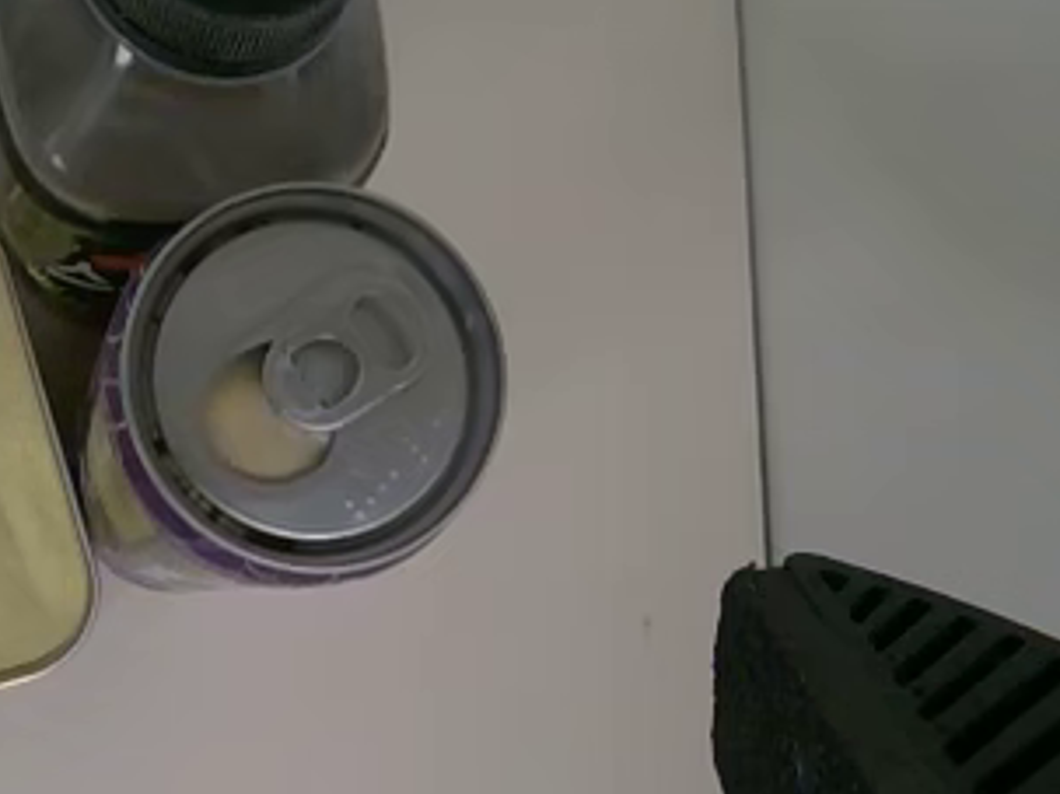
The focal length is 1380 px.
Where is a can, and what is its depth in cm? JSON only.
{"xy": [295, 400], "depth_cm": 19.1}
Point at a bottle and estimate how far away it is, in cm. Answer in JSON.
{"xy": [180, 43], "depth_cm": 18.7}
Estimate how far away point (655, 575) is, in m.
0.367
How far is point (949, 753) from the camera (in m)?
0.087
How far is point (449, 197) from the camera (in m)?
0.359
